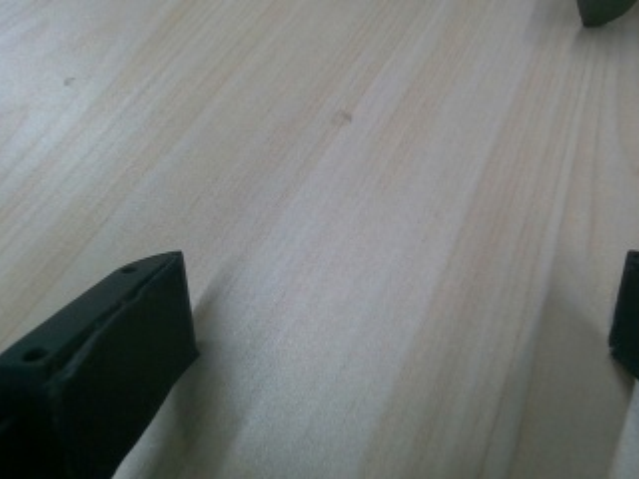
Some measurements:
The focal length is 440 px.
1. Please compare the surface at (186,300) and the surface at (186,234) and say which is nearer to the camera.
the surface at (186,300)
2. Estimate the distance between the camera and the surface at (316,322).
10 centimetres
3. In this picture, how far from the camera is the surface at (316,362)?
10 centimetres
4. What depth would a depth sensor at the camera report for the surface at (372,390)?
9 centimetres
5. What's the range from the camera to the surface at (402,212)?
11 centimetres
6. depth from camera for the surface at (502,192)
11 centimetres
